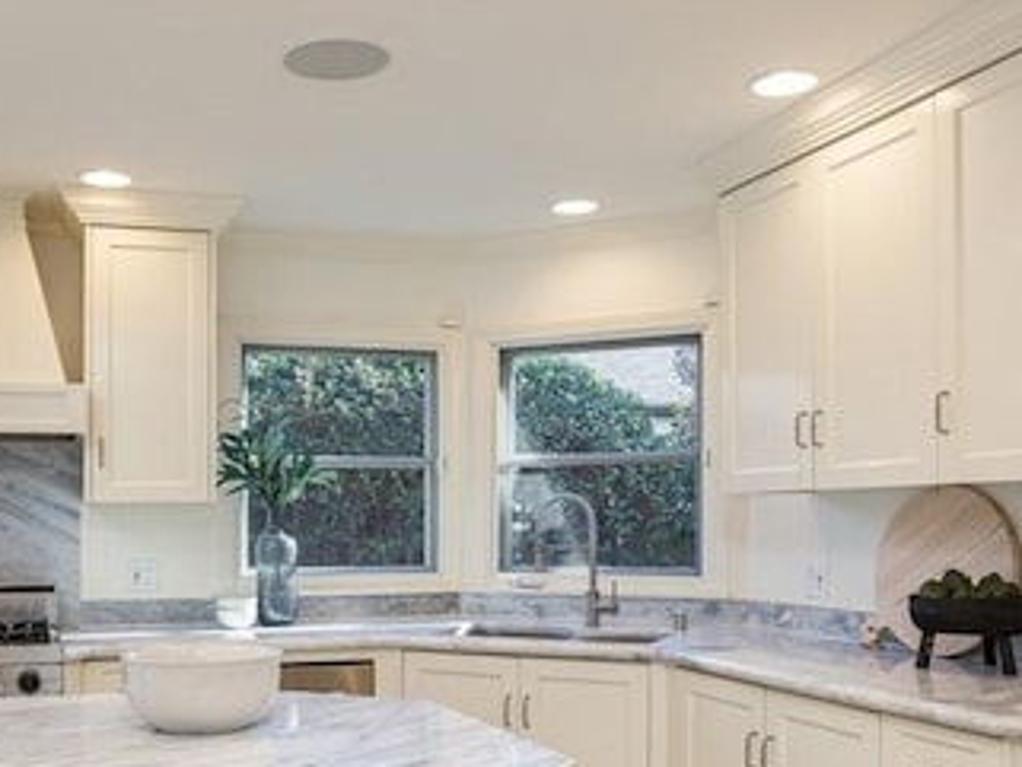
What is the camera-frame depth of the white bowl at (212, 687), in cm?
206.8
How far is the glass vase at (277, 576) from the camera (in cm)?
402.7
